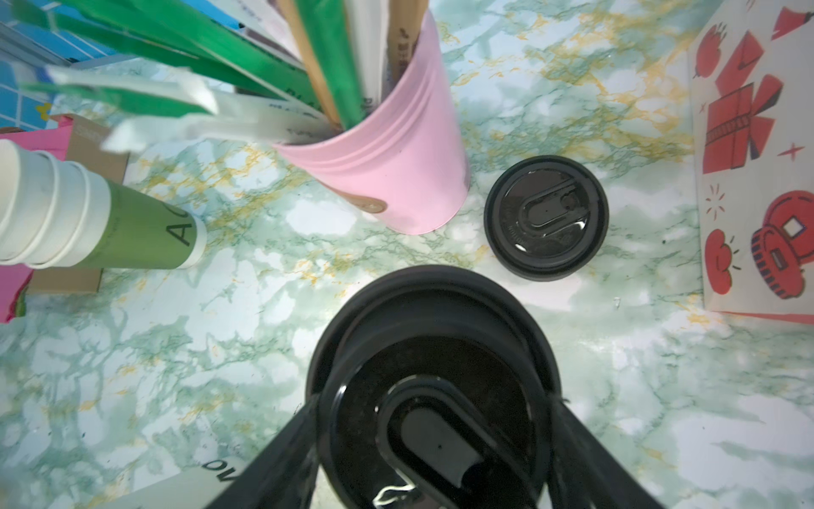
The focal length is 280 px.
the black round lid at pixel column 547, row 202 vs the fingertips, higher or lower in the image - Higher.
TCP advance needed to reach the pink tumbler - 97 mm.
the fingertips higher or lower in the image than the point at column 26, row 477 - Higher.
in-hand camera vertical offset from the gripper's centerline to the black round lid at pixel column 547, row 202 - Up 25 mm.
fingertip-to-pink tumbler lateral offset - Left 17 mm.
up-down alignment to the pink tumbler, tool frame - Up 57 mm.
